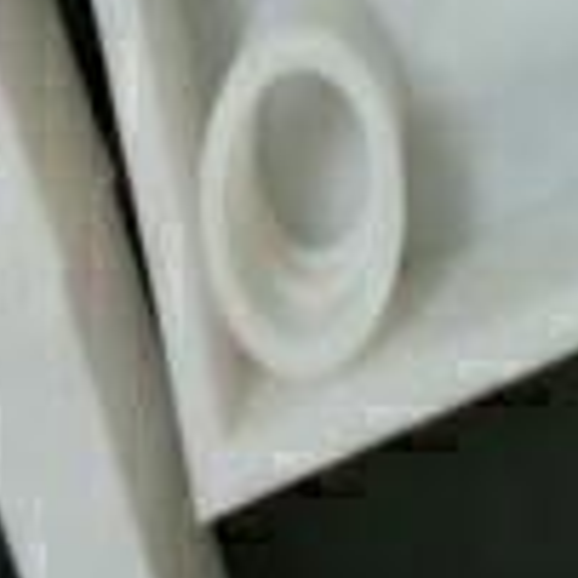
**Need depth of the spot at (323,191) from the camera.**
6.6 in.

**Determine whether the spot at (37,185) is located at a distance greater than 2.7 in from the camera. (yes/no)**
Yes.

**Tell me how far into the scene the spot at (500,466) sits, measured from the camera.**
7.0 in.

**Estimate how far the spot at (500,466) lies from the spot at (117,271) in the physical scene.**
3.0 in.

**Give the depth of the spot at (117,271) relative to the camera.**
6.7 in.

**Camera distance of the spot at (191,42)?**
6.6 in.

